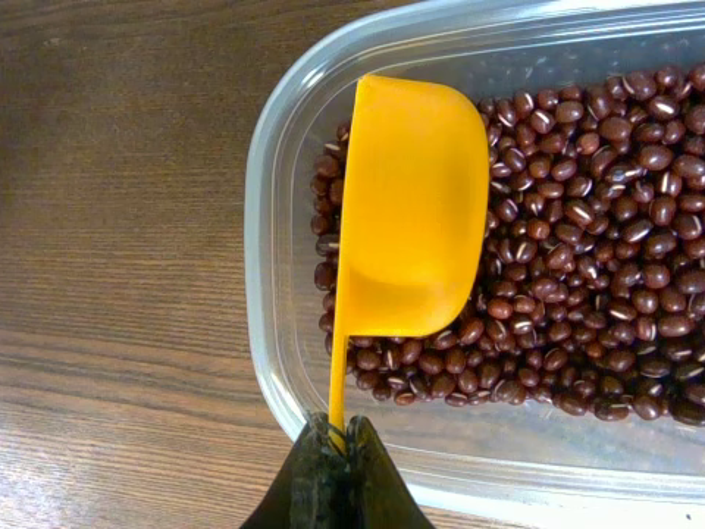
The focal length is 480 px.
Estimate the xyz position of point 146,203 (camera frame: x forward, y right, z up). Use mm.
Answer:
(210, -92, 27)

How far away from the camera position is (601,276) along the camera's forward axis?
0.449ft

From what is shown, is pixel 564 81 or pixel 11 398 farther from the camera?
pixel 11 398

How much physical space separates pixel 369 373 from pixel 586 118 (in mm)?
95

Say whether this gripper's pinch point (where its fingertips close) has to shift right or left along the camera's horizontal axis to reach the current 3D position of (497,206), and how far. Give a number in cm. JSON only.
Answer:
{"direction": "right", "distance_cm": 4.4}

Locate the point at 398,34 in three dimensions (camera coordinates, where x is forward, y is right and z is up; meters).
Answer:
(0.112, 0.011, 0.054)

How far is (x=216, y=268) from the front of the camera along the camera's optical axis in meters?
0.204

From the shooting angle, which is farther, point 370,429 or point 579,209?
point 579,209

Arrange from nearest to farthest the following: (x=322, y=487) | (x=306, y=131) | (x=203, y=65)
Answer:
1. (x=322, y=487)
2. (x=306, y=131)
3. (x=203, y=65)

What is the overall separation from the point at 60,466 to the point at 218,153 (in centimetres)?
16.9

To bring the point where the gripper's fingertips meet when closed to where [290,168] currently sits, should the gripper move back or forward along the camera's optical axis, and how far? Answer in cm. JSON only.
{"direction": "forward", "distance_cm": 2.8}

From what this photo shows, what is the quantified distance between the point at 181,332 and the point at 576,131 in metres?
0.171

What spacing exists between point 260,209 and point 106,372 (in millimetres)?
149

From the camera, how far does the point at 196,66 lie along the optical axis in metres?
0.203

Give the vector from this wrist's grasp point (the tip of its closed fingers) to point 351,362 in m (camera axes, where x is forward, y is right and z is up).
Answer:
(0.054, 0.001, 0.004)

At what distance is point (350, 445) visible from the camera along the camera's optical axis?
8.0 cm

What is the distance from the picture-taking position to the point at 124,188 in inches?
8.38

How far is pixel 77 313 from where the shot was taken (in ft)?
0.724

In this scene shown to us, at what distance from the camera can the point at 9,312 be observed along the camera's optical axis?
9.03 inches

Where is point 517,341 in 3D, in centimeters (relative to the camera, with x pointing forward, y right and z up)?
(14.4, 4.9, -2.3)

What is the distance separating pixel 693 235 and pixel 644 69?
45mm

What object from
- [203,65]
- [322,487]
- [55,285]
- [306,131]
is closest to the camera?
[322,487]

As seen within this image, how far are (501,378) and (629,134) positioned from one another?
0.077m

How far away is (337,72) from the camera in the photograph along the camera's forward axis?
0.116m

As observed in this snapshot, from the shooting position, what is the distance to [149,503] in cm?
21.5

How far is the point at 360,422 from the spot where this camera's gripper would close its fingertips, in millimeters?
11

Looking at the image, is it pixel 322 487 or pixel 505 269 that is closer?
pixel 322 487
